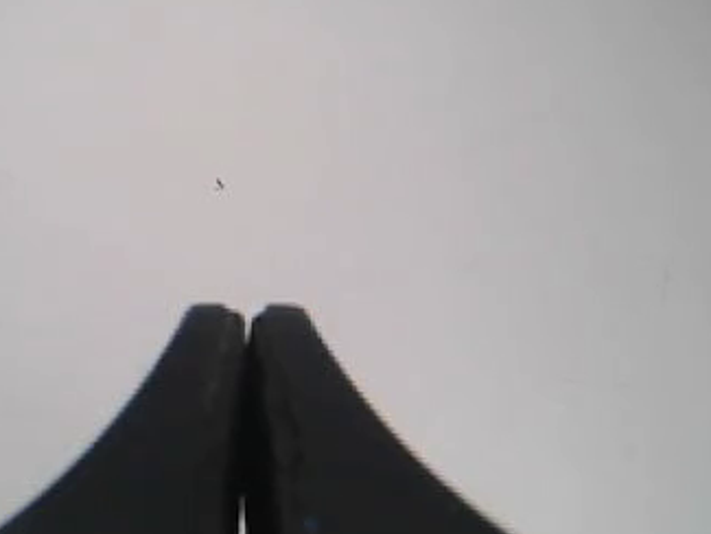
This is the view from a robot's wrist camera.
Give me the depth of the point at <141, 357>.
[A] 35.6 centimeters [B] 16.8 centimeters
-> [A] 35.6 centimeters
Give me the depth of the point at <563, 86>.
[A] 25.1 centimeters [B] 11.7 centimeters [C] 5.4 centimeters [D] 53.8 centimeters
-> [D] 53.8 centimeters
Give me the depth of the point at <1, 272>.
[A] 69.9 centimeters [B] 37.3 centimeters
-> [B] 37.3 centimeters
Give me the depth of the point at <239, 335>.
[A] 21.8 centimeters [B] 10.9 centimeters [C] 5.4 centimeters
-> [B] 10.9 centimeters
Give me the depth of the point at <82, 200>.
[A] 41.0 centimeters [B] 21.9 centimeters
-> [A] 41.0 centimeters
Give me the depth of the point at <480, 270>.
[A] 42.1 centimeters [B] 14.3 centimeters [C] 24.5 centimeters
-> [A] 42.1 centimeters
